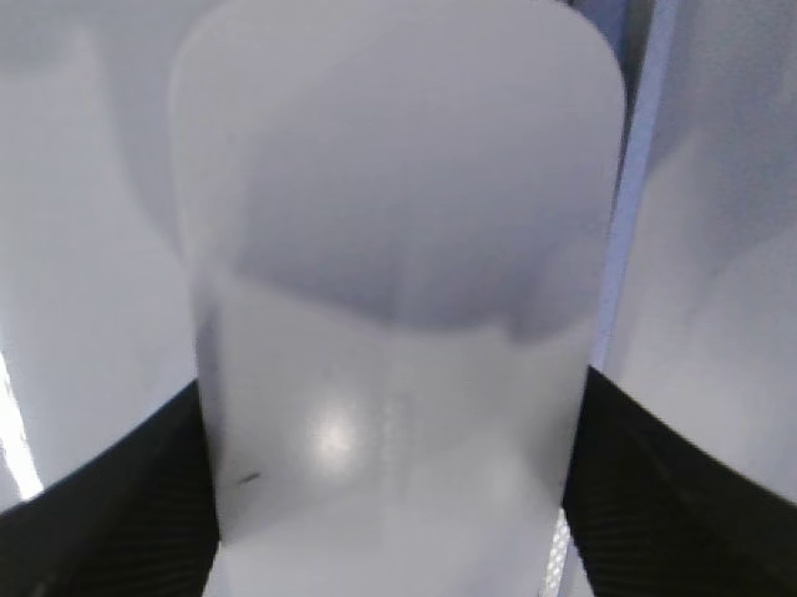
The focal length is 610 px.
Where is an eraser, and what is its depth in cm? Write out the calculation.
Position in the image: (399, 249)
Endpoints: (193, 298), (598, 298)
Apparent size = 598 - 193 = 405 px
Real size ≈ 6.1 cm
Distance from the camera = focal length * real size / apparent size = 610 * 6.1 / 405 = 9.2 cm
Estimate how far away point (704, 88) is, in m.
0.121
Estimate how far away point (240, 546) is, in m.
0.108
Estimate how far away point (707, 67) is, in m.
0.120
